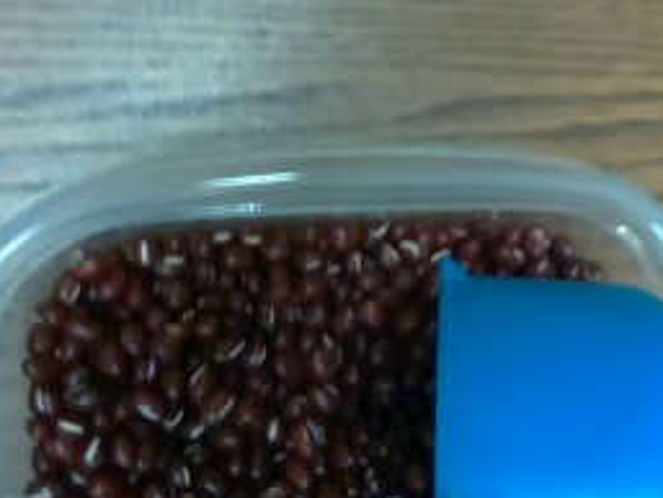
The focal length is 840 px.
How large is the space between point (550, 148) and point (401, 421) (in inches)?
3.94

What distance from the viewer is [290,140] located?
23.0cm

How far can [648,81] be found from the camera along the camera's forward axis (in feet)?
0.81

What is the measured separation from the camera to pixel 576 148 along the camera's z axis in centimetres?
24.4

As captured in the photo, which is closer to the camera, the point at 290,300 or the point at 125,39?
the point at 290,300

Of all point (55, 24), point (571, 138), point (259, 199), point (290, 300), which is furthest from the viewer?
point (571, 138)

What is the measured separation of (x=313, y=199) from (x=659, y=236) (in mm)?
73

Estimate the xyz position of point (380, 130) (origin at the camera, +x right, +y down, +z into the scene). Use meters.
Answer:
(0.015, -0.033, 0.234)

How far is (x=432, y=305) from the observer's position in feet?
0.64

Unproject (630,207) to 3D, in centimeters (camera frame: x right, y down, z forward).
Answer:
(6.3, -0.9, 17.0)

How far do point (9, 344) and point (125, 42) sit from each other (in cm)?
8.8

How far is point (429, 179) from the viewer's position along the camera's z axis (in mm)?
159

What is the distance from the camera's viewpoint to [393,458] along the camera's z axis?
0.611ft

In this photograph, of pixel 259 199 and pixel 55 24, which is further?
pixel 55 24

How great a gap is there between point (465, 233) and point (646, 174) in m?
0.09

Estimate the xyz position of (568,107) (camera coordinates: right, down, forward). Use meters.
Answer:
(0.071, -0.042, 0.243)

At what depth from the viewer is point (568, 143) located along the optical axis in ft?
0.80

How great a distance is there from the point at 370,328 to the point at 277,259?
0.03m

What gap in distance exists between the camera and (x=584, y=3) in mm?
243

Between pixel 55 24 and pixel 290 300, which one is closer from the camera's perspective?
pixel 290 300

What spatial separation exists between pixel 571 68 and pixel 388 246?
0.09 m

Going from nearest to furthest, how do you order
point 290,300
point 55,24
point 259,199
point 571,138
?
point 259,199, point 290,300, point 55,24, point 571,138

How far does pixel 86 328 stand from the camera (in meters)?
0.18
